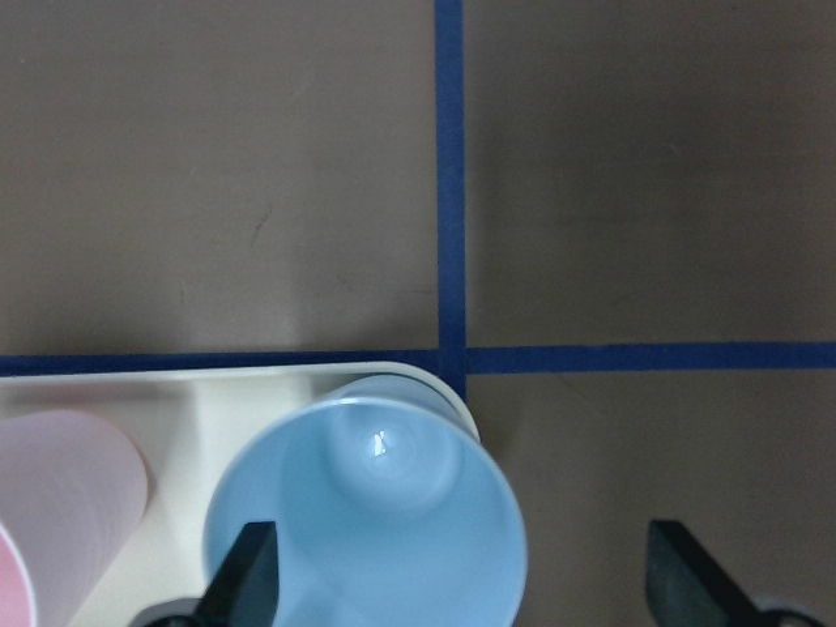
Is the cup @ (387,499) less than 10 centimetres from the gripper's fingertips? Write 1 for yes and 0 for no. 1
